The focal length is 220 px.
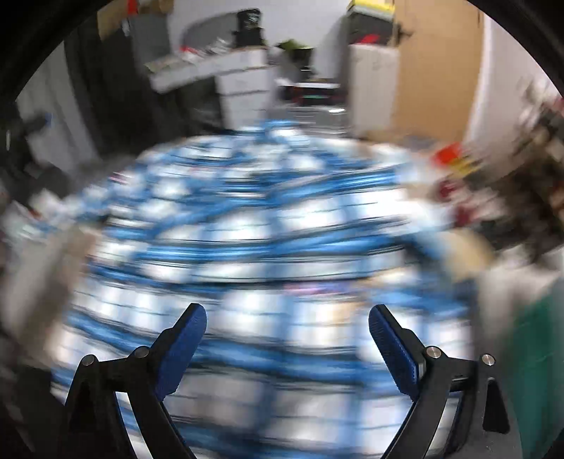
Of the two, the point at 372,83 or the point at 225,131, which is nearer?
the point at 372,83

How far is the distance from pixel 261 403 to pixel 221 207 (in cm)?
26.2

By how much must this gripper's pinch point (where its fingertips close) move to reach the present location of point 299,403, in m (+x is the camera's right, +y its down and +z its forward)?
(0.008, 0.104, 0.026)

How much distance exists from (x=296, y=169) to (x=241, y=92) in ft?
4.096

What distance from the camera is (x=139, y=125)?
4.371 feet

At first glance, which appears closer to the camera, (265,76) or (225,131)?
(265,76)

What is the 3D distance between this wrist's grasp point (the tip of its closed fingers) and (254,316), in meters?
0.098

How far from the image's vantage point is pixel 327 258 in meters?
0.253

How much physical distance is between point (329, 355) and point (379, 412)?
0.079m

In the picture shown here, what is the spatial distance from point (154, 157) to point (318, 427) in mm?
615

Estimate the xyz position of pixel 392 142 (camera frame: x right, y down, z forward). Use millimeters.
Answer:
(601, -589, 1063)

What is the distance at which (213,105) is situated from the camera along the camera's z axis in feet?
4.341

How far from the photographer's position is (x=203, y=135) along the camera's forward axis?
4.884 ft

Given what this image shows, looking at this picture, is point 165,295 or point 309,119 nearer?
point 165,295

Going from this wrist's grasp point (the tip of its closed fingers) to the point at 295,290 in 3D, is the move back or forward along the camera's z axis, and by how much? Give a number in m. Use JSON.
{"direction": "forward", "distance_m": 0.102}

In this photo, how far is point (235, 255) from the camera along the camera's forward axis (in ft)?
0.851

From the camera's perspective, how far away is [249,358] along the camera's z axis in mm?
184

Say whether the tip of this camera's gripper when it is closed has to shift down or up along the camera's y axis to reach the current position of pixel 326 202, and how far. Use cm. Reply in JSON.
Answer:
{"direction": "up", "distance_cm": 9.4}

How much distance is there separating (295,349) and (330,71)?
5.966ft

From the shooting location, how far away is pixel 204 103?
51.83 inches

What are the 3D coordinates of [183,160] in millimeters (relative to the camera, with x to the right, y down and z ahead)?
(-236, -187, 421)

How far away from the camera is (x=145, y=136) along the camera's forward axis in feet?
4.683

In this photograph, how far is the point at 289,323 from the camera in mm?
206

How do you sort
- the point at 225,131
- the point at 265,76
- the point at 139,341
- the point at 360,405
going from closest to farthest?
1. the point at 360,405
2. the point at 139,341
3. the point at 265,76
4. the point at 225,131

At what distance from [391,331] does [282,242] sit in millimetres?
199

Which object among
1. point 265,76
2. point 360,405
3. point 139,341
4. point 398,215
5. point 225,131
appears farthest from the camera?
point 225,131

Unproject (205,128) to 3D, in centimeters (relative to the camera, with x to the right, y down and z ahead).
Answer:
(-65.3, -90.6, 145.1)
